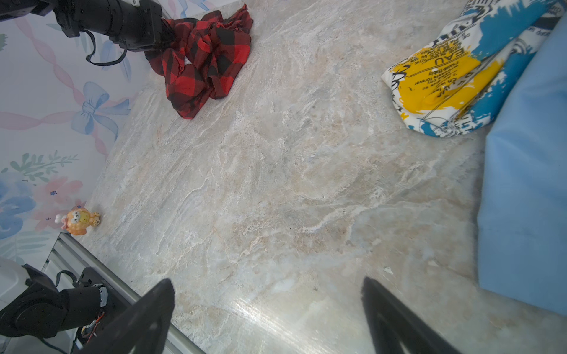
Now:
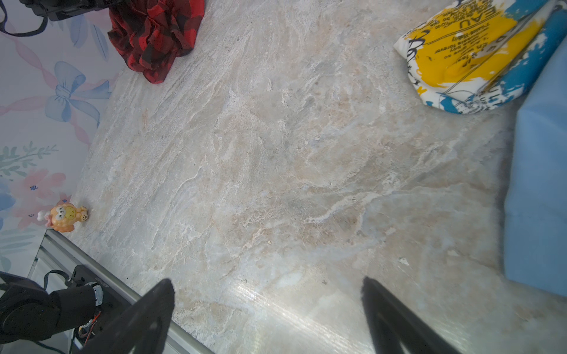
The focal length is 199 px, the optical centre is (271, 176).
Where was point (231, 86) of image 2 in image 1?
[238, 107]
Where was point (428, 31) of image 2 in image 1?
[409, 66]
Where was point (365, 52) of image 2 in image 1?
[357, 81]
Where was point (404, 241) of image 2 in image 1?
[388, 251]
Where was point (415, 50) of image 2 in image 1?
[397, 81]
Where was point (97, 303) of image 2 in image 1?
[101, 304]
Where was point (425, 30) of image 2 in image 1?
[406, 65]
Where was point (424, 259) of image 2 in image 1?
[407, 269]
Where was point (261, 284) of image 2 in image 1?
[256, 289]
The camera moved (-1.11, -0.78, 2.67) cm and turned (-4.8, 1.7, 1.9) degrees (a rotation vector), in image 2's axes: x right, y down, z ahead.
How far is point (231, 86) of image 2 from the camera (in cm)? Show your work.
Match in image 1: (238, 107)
Lens distortion: small, but non-square pixels can throw off triangulation
Depth by eye ≈ 37.4 cm
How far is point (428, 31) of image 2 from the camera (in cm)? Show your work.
Match in image 1: (409, 66)
Lens distortion: small, but non-square pixels can throw off triangulation
Depth by eye ≈ 22.8 cm
